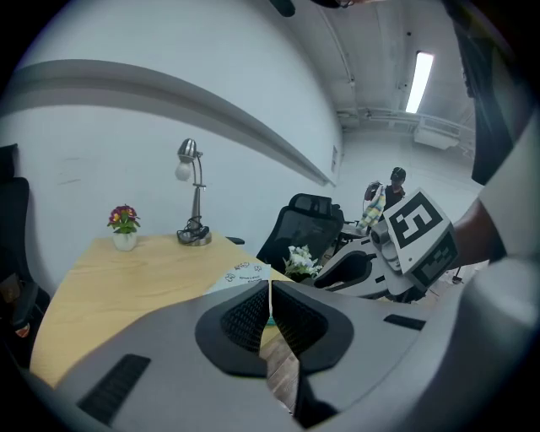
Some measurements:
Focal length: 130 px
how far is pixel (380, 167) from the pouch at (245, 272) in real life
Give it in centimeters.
Approximately 383.9 centimeters

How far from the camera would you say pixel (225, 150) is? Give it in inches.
Approximately 32.4 inches

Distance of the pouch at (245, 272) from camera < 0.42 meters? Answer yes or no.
Yes

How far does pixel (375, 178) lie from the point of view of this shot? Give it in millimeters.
Approximately 2580 millimeters

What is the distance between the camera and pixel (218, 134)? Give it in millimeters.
Approximately 748 millimeters

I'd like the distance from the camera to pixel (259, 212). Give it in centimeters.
Approximately 124.9 centimeters

